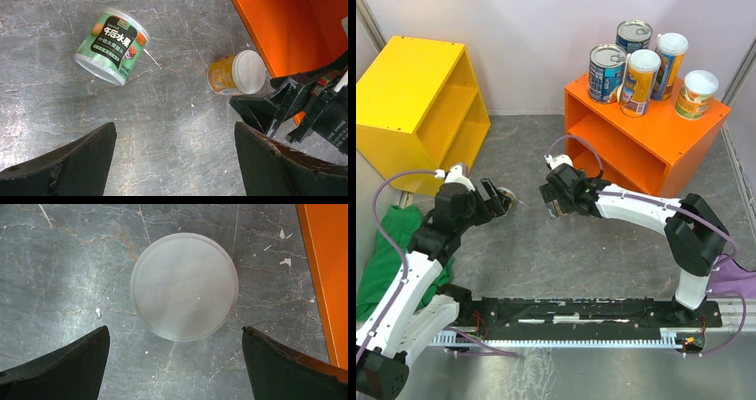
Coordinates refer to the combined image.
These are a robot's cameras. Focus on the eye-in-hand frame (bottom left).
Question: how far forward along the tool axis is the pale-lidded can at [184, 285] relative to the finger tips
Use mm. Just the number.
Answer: 16

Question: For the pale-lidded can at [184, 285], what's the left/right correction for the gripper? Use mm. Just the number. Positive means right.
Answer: +6

